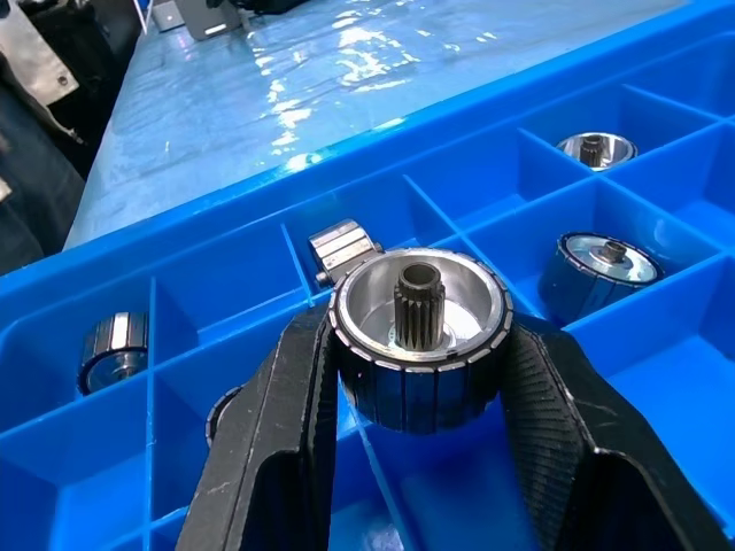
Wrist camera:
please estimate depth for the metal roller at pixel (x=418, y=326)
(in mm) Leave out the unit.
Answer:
81
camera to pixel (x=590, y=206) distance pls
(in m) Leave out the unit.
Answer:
0.158
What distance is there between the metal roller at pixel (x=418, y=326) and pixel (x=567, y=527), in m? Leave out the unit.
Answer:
0.037
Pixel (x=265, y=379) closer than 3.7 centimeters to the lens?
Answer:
no
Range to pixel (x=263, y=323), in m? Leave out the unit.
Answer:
0.139
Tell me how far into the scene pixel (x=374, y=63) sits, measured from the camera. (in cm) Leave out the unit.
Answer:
40.7
